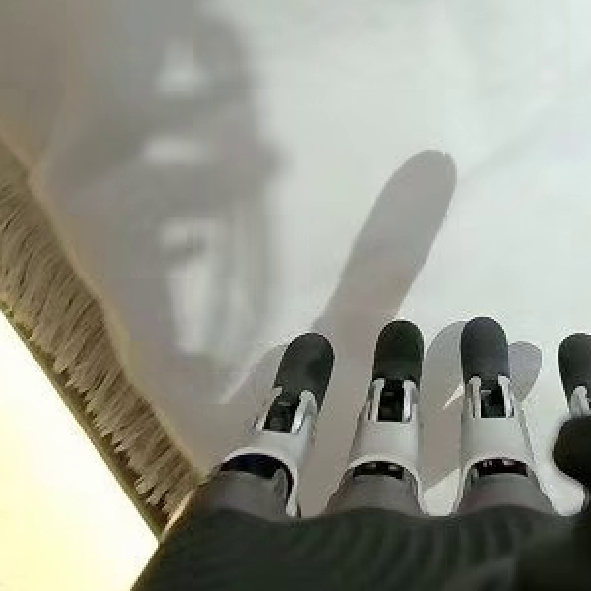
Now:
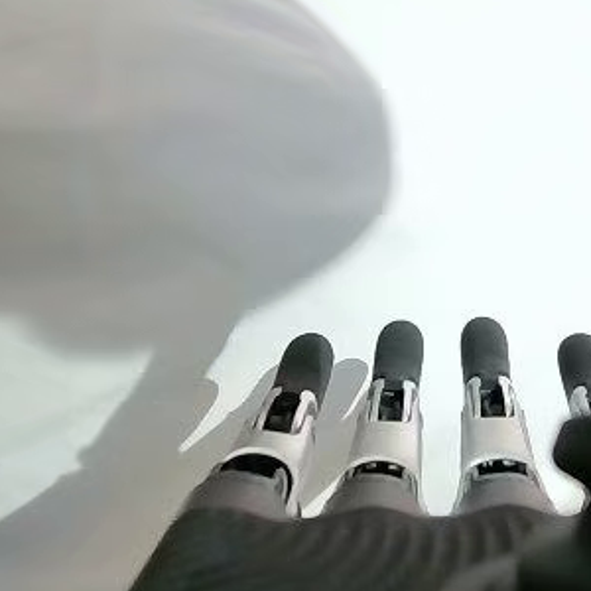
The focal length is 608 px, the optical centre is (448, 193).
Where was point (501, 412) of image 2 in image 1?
on the gripper
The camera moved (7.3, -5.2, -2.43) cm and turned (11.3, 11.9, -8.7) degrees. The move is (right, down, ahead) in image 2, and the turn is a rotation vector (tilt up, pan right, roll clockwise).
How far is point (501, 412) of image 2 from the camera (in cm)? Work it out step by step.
Match in image 1: it moves with the camera, so can't triangulate
Estimated depth ≈ 11.6 cm
